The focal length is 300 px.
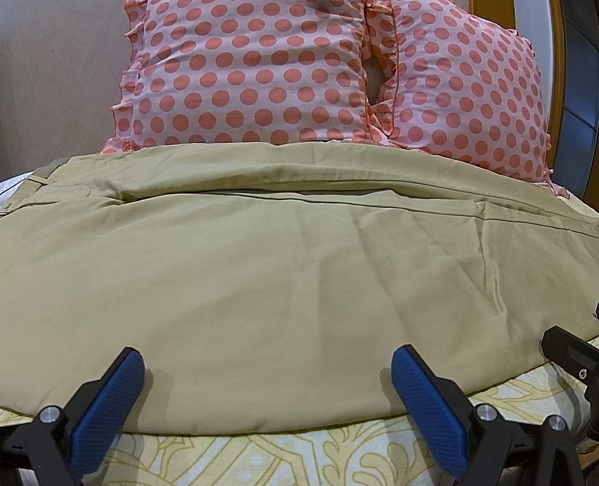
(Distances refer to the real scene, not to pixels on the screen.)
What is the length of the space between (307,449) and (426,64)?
593 mm

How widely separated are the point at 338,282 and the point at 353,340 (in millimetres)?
42

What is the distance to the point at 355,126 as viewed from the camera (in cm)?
47.7

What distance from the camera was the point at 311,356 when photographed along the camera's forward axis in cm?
11.8

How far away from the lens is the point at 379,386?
0.348ft

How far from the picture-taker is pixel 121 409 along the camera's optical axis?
2.96 inches

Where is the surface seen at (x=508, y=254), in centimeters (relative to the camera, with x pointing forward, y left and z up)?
(21.2, -18.2, -0.5)

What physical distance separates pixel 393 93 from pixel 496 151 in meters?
0.23

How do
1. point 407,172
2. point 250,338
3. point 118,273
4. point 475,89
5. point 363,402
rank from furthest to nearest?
1. point 475,89
2. point 407,172
3. point 118,273
4. point 250,338
5. point 363,402

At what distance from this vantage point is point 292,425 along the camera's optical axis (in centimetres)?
9.1

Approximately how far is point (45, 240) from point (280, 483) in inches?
9.75

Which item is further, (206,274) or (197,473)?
(206,274)

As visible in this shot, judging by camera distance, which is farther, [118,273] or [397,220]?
[397,220]

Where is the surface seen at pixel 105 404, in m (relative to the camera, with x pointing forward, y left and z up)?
(0.066, 0.058, -0.048)

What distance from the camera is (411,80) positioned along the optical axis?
48.1cm

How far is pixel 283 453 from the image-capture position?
8.3 centimetres

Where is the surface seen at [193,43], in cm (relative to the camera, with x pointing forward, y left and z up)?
(40.8, 16.9, 35.3)

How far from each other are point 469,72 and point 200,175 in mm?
513

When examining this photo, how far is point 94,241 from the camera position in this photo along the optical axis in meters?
0.18

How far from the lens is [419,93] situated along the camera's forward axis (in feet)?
1.55

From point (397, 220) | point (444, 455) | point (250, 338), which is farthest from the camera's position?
point (397, 220)

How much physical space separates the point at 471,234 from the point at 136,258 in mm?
265

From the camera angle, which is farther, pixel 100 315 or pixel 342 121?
pixel 342 121
